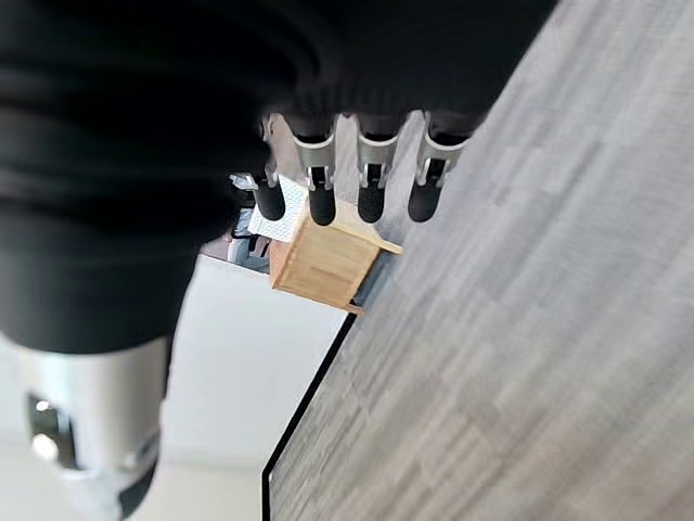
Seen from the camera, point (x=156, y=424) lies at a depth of 0.105 meters.
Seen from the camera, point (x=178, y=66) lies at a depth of 0.048 meters.
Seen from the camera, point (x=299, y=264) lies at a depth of 1.052 meters.
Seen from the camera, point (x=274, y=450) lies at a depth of 1.395 meters.
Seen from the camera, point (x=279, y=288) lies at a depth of 1.071 meters.
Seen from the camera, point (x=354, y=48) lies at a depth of 0.061 meters.
